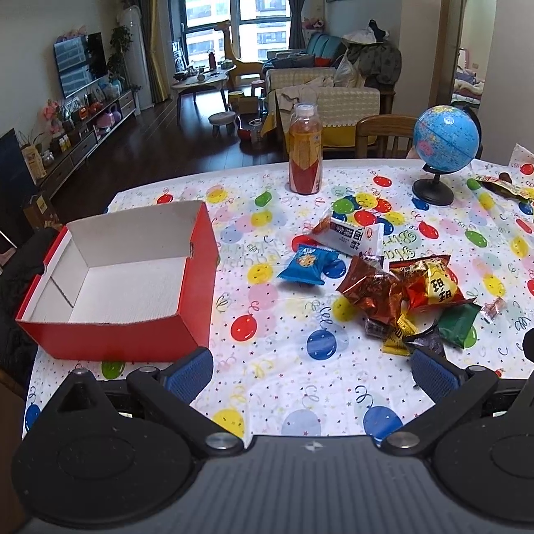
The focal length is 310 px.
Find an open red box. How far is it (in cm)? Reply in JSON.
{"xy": [122, 273], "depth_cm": 47.5}
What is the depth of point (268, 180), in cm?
66.2
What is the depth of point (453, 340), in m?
0.38
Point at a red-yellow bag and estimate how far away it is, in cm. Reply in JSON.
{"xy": [434, 285], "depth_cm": 38.9}
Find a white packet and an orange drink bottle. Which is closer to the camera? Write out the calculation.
White packet: pixel (349, 236), depth ≈ 47.8 cm
Orange drink bottle: pixel (304, 154), depth ≈ 55.9 cm
Depths: 47.8 < 55.9
Answer: white packet
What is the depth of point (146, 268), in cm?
48.2
